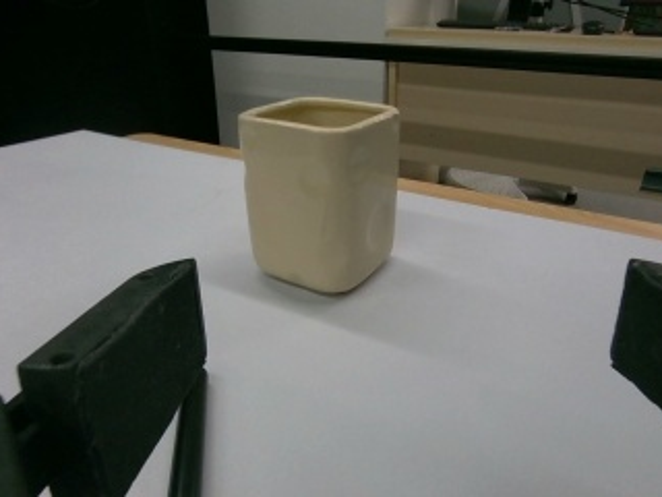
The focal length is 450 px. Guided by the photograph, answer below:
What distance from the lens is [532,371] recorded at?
0.721 ft

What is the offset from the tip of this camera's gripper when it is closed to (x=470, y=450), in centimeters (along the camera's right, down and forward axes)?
(4.0, 7.7, 6.9)

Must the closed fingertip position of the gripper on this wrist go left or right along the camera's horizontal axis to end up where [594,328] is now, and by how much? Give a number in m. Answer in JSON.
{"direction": "right", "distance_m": 0.135}

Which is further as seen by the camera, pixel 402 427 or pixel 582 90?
pixel 582 90

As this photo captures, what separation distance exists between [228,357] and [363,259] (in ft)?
0.320

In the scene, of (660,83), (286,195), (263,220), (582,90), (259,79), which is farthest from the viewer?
(259,79)

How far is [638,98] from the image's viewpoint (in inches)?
44.24

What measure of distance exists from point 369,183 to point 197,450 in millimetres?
161

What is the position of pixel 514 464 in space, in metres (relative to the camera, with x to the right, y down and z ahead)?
(0.073, 0.087, 0.174)

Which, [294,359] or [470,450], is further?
[294,359]

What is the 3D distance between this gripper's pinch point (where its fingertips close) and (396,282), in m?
0.192

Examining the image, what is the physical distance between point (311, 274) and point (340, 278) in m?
0.018

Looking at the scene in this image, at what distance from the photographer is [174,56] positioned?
150.5cm

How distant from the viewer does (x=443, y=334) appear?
0.249 m

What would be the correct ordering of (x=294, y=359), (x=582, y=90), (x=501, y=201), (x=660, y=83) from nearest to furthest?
(x=294, y=359) → (x=501, y=201) → (x=660, y=83) → (x=582, y=90)

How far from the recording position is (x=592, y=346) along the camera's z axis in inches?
9.20

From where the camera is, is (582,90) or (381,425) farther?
(582,90)

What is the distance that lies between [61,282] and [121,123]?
4.195ft

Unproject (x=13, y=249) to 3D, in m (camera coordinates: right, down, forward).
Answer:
(-0.237, 0.001, 0.356)

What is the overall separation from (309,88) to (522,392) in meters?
1.569

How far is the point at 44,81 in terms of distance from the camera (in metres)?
1.217

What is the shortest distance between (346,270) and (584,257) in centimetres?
18.8

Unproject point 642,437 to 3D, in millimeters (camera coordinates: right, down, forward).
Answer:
(133, 81, 181)

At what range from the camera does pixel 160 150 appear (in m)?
0.604

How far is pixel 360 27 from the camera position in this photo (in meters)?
1.403

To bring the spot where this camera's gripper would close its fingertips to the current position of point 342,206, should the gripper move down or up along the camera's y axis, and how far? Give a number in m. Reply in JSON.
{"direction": "up", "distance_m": 0.030}

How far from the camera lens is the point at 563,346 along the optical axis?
23.5cm
